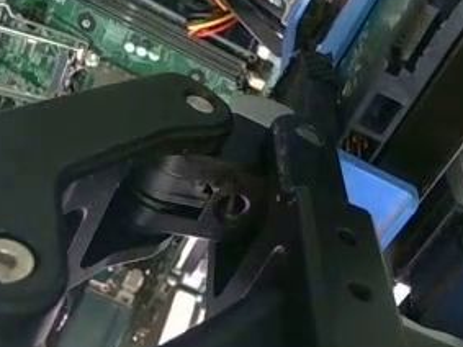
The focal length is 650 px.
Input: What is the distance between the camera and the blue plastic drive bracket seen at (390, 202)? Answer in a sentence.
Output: Its depth is about 12.6 cm.
